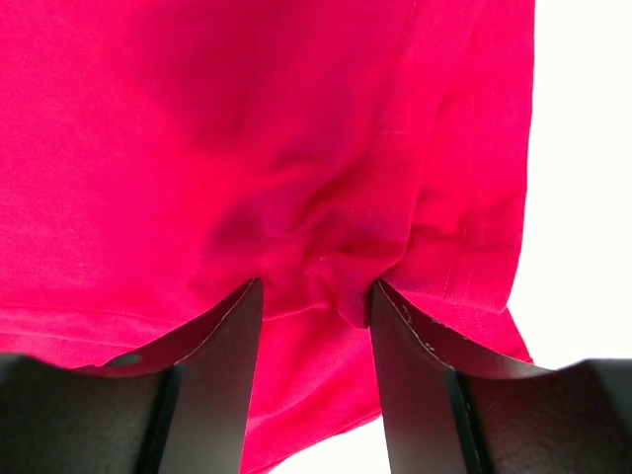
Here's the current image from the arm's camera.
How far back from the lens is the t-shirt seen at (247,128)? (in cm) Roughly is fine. 14
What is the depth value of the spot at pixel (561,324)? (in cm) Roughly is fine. 19
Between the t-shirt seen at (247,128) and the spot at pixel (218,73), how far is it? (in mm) 21
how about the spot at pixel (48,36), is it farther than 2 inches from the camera Yes
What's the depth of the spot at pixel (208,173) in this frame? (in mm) 153
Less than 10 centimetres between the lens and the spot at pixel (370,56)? No
